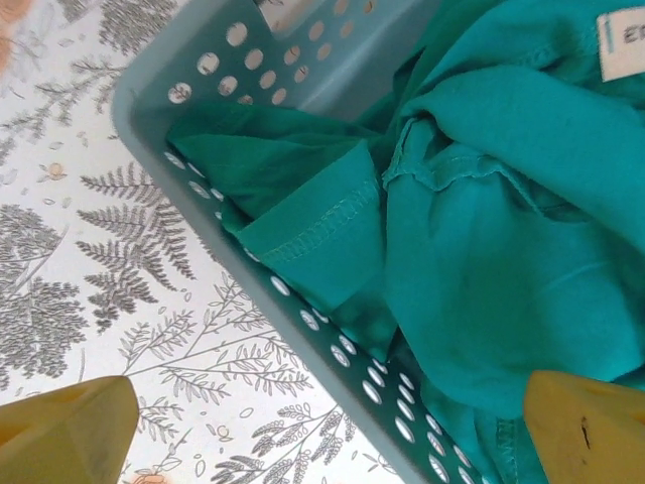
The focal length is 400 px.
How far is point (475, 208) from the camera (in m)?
0.11
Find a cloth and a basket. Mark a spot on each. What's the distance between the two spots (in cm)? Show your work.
Cloth: at (478, 226), depth ~ 11.3 cm
Basket: at (328, 65), depth ~ 19.1 cm
Offset in the image plane ~ 9.2 cm
Depth offset = 19.1 - 11.3 = 7.8 cm
Distance = sqrt(offset in the image plane**2 + depth offset**2) = sqrt(9.2**2 + 7.8**2) = 12.1 cm
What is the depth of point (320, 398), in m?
0.20
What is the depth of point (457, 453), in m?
0.14
